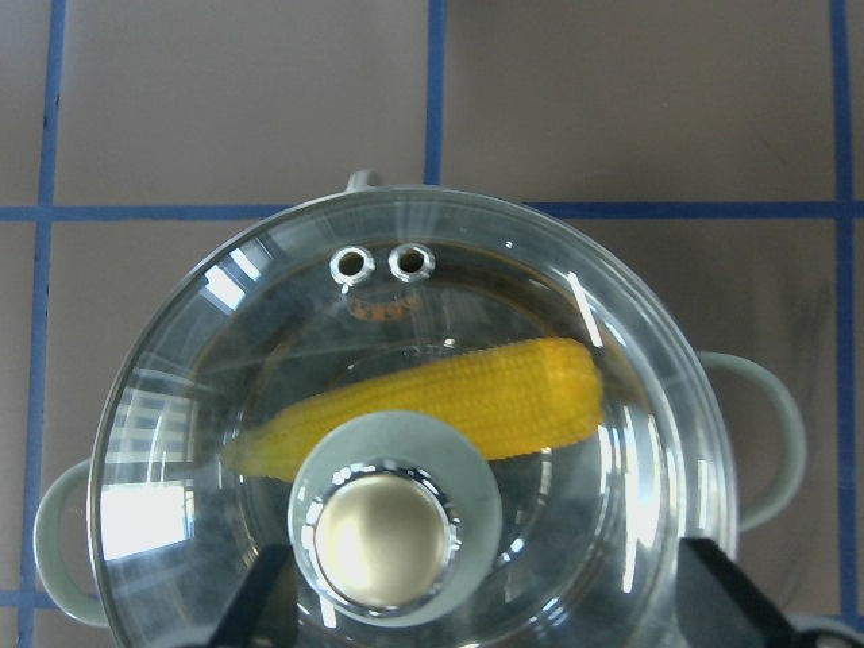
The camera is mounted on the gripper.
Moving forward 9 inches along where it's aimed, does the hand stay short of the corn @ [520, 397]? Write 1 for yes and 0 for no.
0
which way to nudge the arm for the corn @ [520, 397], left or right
right
